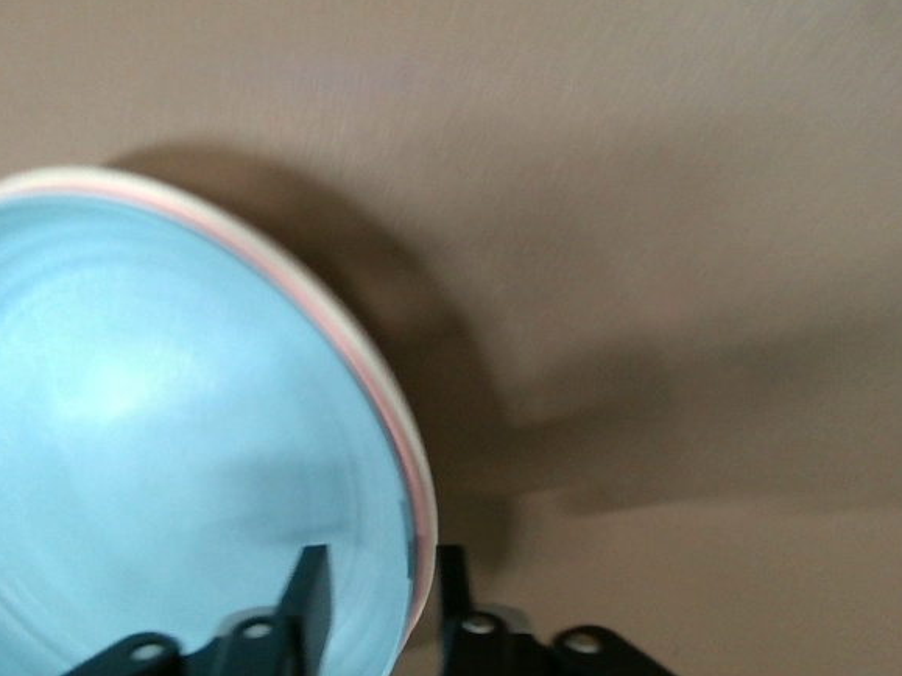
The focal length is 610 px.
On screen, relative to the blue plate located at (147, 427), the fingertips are lower.
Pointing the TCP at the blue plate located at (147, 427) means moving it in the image up.
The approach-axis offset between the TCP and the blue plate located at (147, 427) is 2.5 cm.
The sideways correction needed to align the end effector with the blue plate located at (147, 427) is 7.4 cm to the left.
